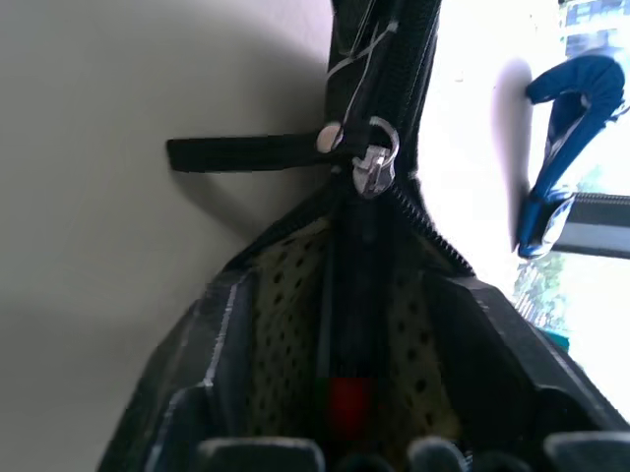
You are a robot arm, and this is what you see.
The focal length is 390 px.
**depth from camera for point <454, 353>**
It's roughly 74 millimetres from the lens.

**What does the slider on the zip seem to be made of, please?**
Shiny metal

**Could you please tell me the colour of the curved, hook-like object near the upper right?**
Blue

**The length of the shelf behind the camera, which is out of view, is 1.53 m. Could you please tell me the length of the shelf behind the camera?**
The shelf behind the camera is 1.53 m long.

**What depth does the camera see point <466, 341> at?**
I'd estimate 70 millimetres.

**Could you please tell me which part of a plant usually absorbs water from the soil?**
The roots usually absorb water from the soil.

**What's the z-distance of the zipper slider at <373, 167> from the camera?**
The camera is 82 millimetres from the zipper slider at <373, 167>.

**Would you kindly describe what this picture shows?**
A partly open black zippered pouch with a spotted lining and a dark, red-tipped item inside lies on a pale surface, with gripper fingers at the bottom and a curved blue object at the upper right.

